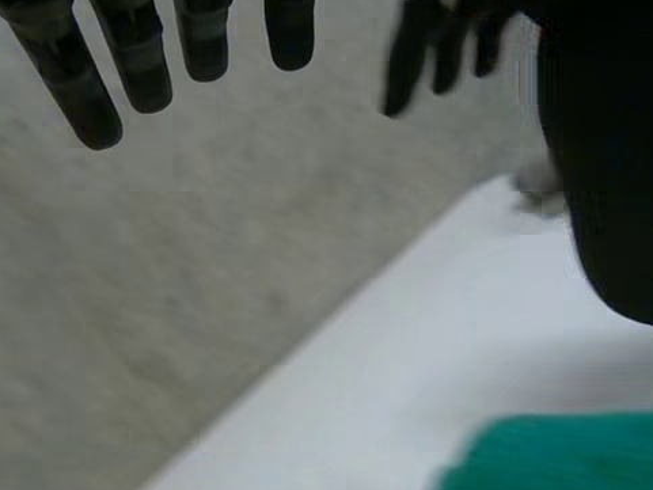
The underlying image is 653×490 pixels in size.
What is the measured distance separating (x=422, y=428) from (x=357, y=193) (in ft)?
1.626

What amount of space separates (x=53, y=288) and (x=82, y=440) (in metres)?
0.174

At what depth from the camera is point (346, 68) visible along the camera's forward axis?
2.804 ft

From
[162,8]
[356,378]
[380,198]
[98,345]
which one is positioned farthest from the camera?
[380,198]

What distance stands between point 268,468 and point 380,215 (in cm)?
47.5

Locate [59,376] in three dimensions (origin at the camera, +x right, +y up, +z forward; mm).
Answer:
(-299, -147, 576)

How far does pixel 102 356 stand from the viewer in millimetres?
604

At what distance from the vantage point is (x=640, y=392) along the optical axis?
291mm

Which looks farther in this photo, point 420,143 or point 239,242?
point 420,143

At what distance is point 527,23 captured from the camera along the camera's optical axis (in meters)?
1.109

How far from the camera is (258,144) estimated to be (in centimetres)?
75.3

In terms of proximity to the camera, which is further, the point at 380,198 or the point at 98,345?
the point at 380,198

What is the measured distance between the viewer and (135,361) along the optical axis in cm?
62.1

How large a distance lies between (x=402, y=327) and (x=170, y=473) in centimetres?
31.3

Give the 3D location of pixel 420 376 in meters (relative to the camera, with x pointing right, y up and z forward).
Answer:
(0.078, -0.110, 0.445)

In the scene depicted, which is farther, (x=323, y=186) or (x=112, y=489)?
(x=323, y=186)

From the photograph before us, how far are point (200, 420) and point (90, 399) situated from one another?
13.3 centimetres

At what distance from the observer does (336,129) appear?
82.4 centimetres

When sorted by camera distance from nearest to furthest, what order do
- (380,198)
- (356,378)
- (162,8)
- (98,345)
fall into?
(356,378)
(98,345)
(162,8)
(380,198)

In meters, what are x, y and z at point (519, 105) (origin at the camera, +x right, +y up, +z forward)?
(0.373, 0.271, 1.054)

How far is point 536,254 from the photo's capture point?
528 millimetres

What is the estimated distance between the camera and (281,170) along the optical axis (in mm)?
764

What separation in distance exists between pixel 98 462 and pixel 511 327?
0.469 meters
